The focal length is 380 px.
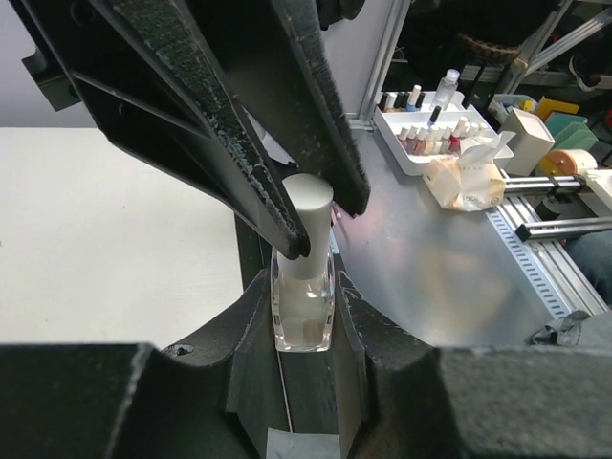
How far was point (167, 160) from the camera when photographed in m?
0.115

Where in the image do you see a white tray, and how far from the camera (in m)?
(394,146), 0.824 m

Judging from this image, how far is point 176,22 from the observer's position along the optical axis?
7.6 centimetres

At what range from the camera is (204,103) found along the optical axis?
8.4cm

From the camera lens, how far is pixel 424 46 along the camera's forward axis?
2022mm

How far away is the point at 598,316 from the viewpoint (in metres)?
0.554

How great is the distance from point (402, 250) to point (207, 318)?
0.348 meters

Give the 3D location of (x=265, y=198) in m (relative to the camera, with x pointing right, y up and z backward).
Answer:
(-0.010, 0.009, -0.092)

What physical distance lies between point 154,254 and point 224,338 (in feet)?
1.772

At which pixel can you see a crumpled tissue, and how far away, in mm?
[467, 182], 735 mm

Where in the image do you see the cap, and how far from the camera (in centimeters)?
(309, 215), 9.8 centimeters

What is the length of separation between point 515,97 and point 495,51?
36.06 inches

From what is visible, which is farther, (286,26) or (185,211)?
(185,211)

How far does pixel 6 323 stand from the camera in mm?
475

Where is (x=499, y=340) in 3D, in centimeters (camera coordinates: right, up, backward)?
(29.8, -16.4, -57.9)

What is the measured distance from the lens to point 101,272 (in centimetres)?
54.3

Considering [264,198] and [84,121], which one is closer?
[264,198]

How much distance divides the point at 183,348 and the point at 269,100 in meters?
0.072

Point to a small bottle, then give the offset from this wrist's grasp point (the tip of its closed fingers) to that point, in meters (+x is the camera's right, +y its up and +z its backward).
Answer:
(304, 310), offset (0.001, -0.007, 0.028)

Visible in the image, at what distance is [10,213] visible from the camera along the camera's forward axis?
58.0 cm

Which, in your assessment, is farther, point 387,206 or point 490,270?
point 387,206
